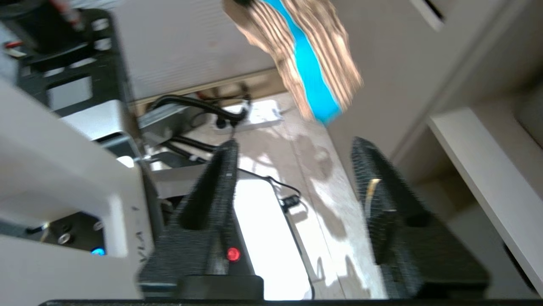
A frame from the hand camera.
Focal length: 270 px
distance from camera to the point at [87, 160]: 9.3 in
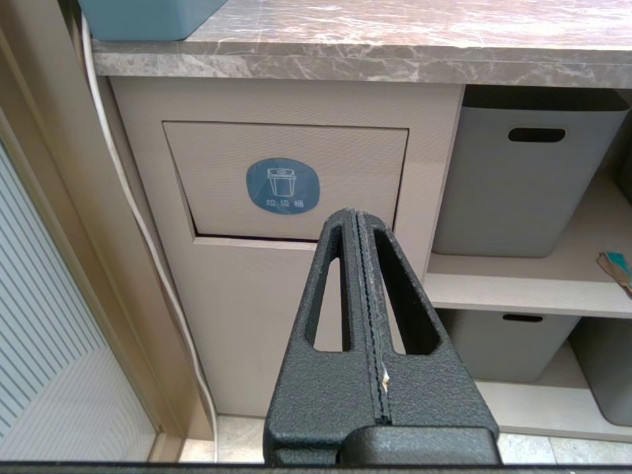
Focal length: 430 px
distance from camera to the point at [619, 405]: 36.6 in
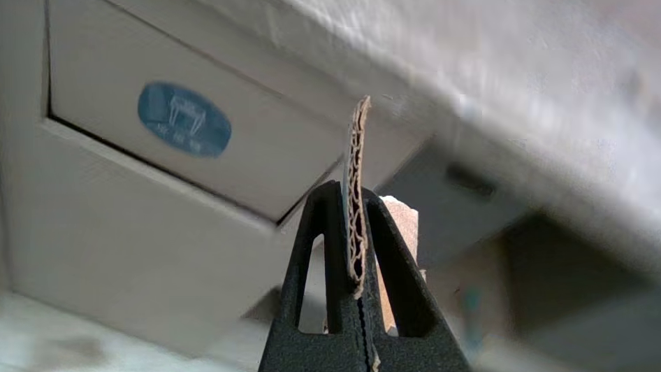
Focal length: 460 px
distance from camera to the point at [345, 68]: 13.9 in
